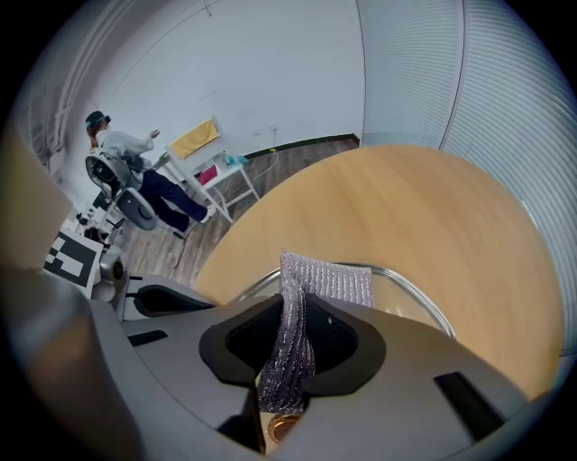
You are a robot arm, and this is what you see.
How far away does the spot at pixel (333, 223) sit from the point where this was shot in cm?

about 19.2 cm

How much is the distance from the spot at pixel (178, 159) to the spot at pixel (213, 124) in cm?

about 30.5 cm

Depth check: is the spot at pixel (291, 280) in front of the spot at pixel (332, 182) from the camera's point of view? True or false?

true

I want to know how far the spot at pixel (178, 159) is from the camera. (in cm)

about 63.4 cm

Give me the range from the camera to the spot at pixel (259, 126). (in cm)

about 149.3 cm

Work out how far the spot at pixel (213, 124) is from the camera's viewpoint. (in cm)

about 61.8 cm

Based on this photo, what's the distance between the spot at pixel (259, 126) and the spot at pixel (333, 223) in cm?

about 193.4 cm

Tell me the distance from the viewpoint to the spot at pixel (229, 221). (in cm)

about 129.2 cm

